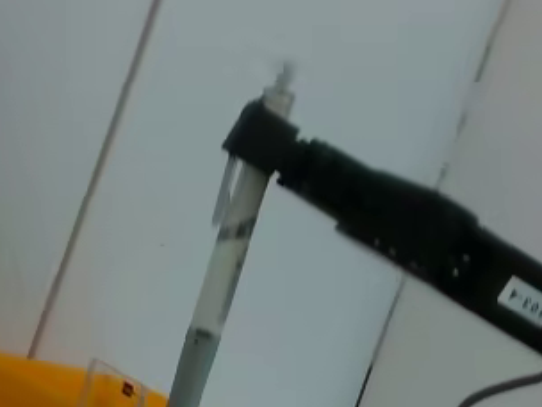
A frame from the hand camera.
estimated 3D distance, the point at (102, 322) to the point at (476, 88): 43 centimetres
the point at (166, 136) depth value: 63 centimetres
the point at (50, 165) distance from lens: 56 centimetres
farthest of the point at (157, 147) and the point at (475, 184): the point at (475, 184)
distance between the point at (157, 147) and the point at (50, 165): 8 centimetres
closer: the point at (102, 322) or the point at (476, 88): the point at (102, 322)
